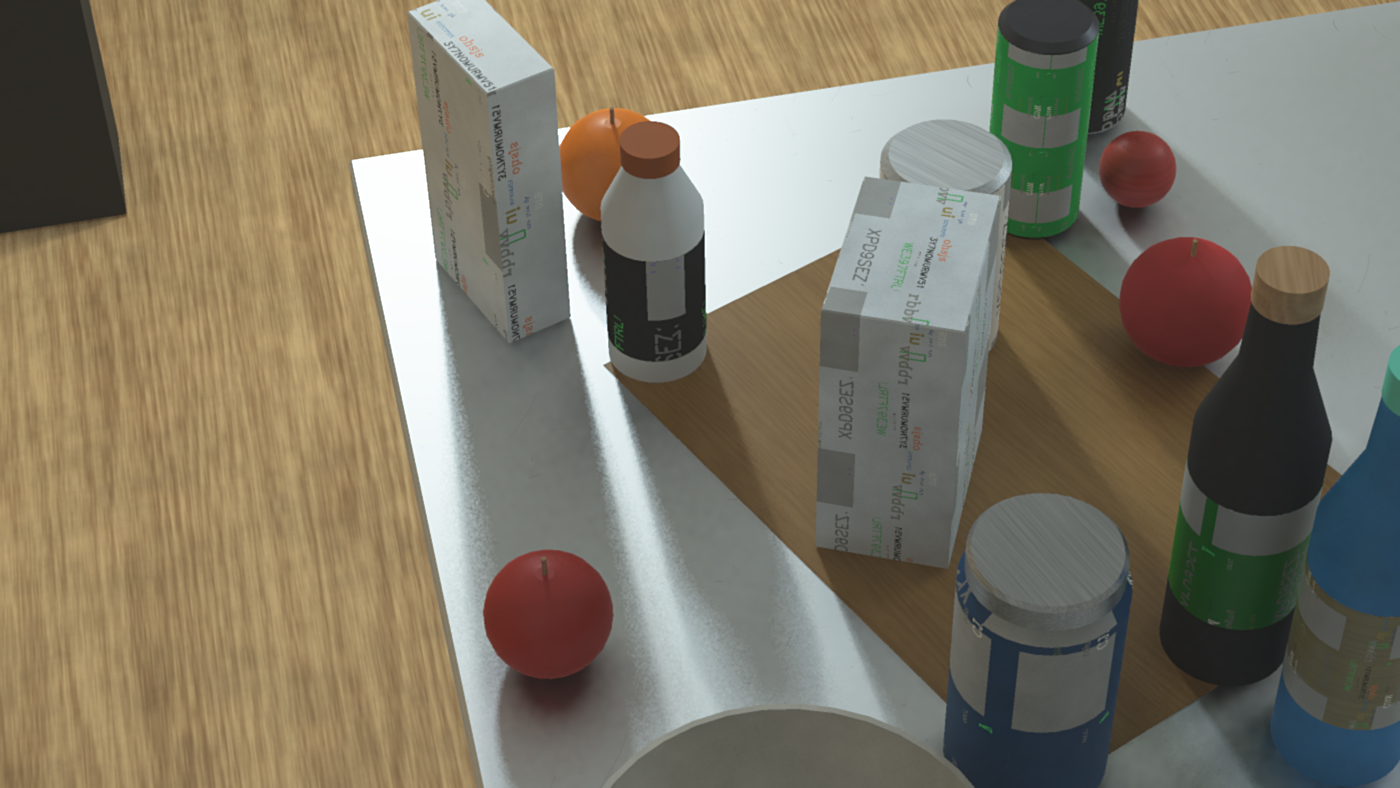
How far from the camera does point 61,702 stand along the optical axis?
2.21m

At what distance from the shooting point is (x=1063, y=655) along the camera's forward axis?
1071mm

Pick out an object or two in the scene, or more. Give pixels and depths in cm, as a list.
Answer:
- ball [1137,169]: 142.7 cm
- can [1044,109]: 137.1 cm

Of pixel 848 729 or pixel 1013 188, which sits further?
pixel 1013 188

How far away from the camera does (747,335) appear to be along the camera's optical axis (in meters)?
1.39

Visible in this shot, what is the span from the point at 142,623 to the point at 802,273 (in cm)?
104.2

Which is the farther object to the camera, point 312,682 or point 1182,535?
point 312,682

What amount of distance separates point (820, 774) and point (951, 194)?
28.2 cm

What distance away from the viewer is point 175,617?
2.27 meters

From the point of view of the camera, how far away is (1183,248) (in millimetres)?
1335

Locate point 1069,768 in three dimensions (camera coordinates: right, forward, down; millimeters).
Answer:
(161, 1127, 163)

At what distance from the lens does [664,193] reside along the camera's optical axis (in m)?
1.29

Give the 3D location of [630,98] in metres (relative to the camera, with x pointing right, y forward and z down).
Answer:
(-0.075, 2.800, -0.319)

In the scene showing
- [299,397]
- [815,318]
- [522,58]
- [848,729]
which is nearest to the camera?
[848,729]

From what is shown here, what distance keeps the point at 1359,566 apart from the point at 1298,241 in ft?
1.31

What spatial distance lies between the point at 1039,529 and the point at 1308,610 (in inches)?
4.99

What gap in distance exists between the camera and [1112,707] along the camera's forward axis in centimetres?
112.5

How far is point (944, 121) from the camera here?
1.32 metres
